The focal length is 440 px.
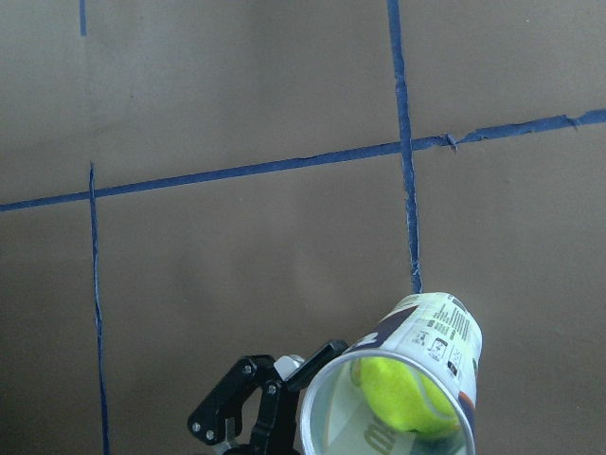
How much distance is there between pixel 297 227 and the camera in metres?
0.44

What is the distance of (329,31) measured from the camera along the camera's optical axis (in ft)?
1.39

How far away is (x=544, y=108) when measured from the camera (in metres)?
0.35

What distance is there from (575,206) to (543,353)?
0.389ft

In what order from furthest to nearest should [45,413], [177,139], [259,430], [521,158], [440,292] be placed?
[45,413] > [177,139] > [440,292] > [521,158] > [259,430]

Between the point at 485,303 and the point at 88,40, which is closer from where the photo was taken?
the point at 485,303

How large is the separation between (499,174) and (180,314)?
0.36 metres

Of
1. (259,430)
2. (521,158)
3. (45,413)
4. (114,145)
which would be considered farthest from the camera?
(45,413)

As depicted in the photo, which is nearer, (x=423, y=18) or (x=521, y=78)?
(x=521, y=78)

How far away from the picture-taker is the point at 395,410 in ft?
0.79

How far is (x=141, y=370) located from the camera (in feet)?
1.72

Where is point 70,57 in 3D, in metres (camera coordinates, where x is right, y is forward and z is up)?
(-0.307, 0.574, 0.222)

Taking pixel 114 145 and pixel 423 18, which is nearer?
pixel 423 18

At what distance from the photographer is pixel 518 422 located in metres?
0.35

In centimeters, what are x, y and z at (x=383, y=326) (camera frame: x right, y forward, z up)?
(4.7, 26.0, -6.0)

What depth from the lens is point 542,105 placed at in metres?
0.35

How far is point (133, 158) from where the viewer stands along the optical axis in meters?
0.53

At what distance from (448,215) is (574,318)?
4.87 inches

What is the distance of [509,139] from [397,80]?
0.364 ft

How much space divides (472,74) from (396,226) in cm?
14.3

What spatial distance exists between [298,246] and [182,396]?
22.7cm

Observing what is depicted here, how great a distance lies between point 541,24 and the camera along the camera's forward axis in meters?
0.35

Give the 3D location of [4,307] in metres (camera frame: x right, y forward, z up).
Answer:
(-0.435, 0.632, -0.118)
